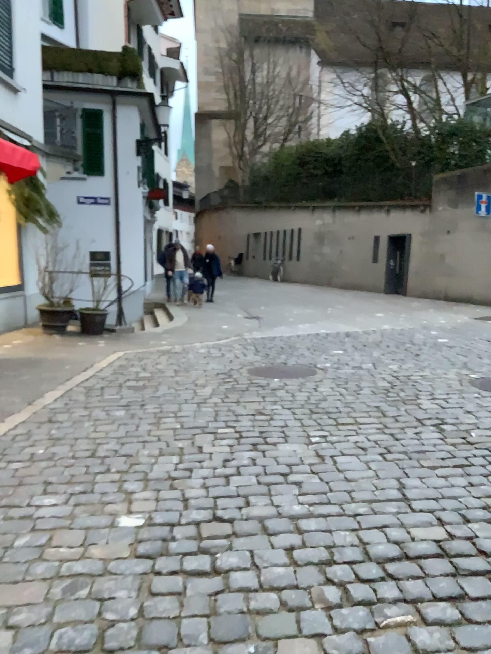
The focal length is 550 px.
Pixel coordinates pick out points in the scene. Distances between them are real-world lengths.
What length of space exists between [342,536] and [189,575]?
71cm

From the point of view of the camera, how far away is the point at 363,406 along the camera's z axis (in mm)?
4465

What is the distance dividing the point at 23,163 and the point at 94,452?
6.18 feet

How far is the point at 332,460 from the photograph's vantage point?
131 inches

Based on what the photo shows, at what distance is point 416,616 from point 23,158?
3.28 meters

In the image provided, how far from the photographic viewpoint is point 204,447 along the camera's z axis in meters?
3.56

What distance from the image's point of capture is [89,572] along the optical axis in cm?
218

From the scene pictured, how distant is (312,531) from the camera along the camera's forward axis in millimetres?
2488

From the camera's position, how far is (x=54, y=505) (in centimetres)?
273

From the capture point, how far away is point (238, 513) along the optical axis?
266cm

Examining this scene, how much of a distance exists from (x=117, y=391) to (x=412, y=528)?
10.1 ft

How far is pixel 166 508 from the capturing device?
271 cm

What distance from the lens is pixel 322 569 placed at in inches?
86.5

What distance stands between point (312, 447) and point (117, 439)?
130 cm

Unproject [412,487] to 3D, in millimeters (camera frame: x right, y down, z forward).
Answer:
(893, 898, 2924)

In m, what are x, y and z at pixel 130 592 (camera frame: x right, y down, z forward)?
(-0.43, 1.03, 2.06)

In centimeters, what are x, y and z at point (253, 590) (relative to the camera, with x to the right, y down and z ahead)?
(3, 102, 207)
